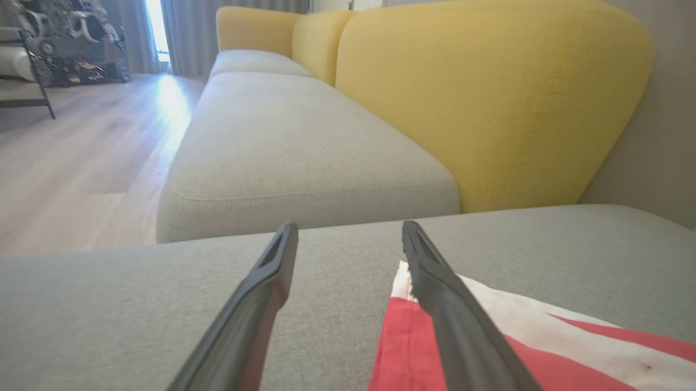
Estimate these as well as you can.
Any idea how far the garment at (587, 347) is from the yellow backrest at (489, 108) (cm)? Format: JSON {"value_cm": 47.0}
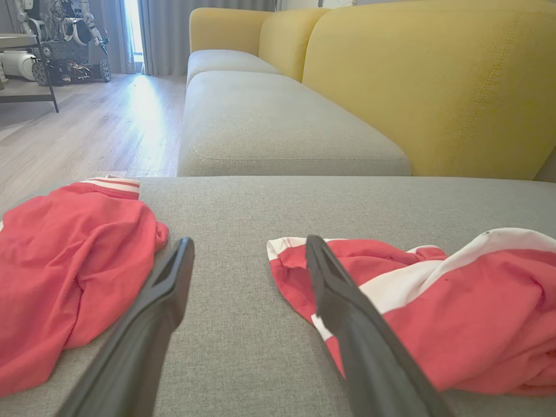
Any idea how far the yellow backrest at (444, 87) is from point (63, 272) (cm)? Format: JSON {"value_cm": 80.5}
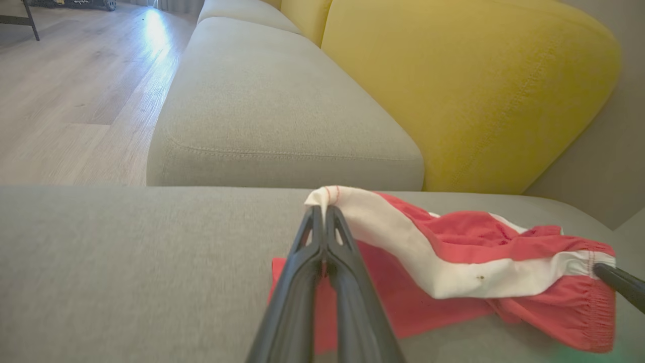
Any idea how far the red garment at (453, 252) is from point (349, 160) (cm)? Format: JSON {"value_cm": 30.5}
